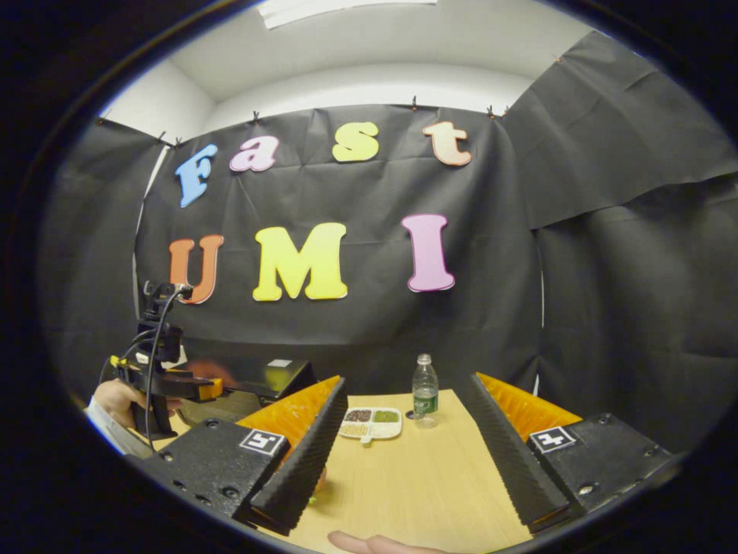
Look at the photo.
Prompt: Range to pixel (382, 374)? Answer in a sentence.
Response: The image puts pixel (382, 374) at a depth of 821 mm.

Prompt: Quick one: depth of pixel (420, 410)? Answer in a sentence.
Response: The distance between the lens and pixel (420, 410) is 504 mm.

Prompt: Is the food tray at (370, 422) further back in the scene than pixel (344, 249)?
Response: Nope.

